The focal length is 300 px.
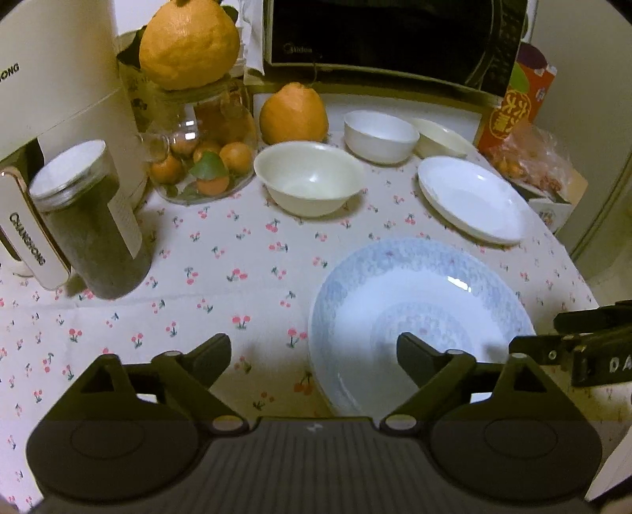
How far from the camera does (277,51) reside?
1.036 ft

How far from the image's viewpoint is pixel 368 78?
427mm

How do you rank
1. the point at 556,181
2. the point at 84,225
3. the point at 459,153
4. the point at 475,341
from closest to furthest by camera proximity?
the point at 84,225
the point at 475,341
the point at 459,153
the point at 556,181

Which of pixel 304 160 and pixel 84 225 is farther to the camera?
pixel 304 160

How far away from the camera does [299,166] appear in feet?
1.069

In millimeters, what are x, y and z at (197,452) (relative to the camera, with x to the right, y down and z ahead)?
(-23, 36, 47)

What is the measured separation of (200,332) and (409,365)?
0.503 ft

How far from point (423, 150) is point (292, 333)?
1.151ft

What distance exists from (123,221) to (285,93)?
0.871 ft

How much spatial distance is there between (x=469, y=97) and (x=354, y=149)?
0.340m

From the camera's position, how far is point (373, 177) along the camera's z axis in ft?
1.201

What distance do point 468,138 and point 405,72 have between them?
26.0 cm

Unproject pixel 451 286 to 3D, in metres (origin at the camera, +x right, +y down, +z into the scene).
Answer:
(0.124, 0.015, 0.244)

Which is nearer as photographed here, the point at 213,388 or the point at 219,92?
the point at 213,388

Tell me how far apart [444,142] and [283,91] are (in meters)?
0.285

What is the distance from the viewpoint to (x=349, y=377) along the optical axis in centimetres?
18.7

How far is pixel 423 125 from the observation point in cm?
43.3

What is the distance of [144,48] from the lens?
6.70 inches

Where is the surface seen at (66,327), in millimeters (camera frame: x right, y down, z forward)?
(-222, 53, 190)

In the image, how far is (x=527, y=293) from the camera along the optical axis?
25.7 centimetres

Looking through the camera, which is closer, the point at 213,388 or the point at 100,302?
the point at 213,388

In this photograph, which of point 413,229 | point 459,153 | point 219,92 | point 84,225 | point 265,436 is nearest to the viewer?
point 265,436

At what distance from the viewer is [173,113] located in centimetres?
24.3
